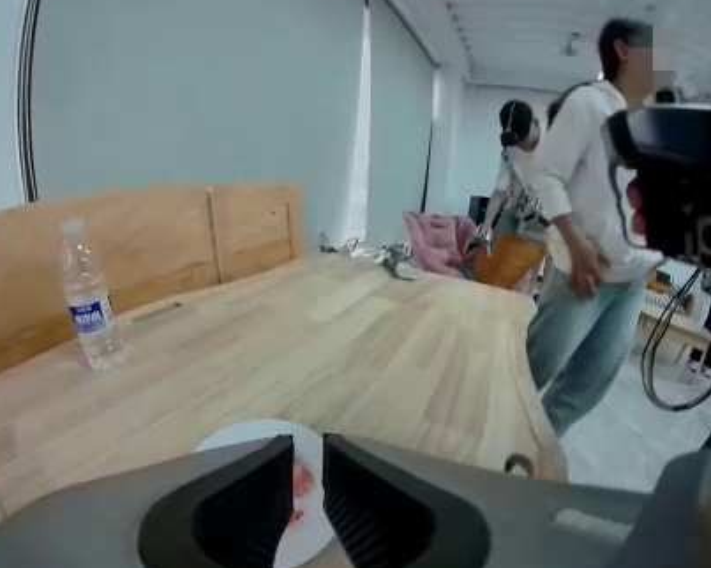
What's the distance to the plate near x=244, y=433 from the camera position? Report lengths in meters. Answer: 0.240 m.
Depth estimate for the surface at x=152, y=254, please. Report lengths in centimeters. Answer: 52.9 cm.
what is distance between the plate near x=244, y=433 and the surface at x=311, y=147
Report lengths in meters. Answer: 1.441 m.
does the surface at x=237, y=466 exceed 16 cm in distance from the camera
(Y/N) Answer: N.
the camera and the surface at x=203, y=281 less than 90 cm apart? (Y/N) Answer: Y.
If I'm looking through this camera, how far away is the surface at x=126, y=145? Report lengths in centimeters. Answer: 57.1 cm.
